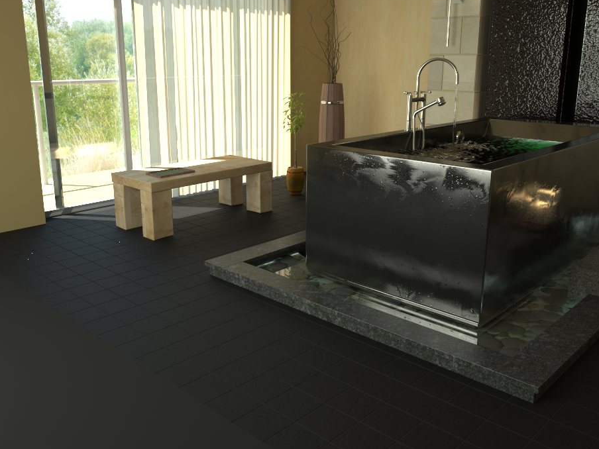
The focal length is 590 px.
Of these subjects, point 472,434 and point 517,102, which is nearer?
point 472,434

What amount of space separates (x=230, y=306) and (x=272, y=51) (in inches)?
134

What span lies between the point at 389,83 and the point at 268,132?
4.37 feet

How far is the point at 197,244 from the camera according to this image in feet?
12.9

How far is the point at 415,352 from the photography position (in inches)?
97.3

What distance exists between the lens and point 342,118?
5.42m

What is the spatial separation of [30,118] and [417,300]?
9.88 feet

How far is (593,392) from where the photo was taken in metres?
2.22

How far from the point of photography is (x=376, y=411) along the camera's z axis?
210 centimetres

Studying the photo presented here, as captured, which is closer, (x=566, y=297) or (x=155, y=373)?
(x=155, y=373)

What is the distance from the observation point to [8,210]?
416 cm

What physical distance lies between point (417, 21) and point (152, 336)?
421 cm

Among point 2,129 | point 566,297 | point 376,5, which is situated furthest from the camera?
point 376,5

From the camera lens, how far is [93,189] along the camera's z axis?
15.7 feet

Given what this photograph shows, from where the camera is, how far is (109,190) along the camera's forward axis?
4.90 m

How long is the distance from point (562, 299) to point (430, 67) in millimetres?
2827

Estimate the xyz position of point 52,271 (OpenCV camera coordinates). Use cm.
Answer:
(-144, 27, 342)

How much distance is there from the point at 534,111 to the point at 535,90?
17 cm

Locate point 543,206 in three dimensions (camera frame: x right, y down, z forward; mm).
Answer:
(1230, -89, 2969)

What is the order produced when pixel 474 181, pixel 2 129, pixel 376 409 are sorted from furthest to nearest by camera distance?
pixel 2 129
pixel 474 181
pixel 376 409

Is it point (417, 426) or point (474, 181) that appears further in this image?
point (474, 181)

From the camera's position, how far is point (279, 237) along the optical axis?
4.07m

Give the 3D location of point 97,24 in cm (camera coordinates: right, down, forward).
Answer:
(-158, -156, 453)
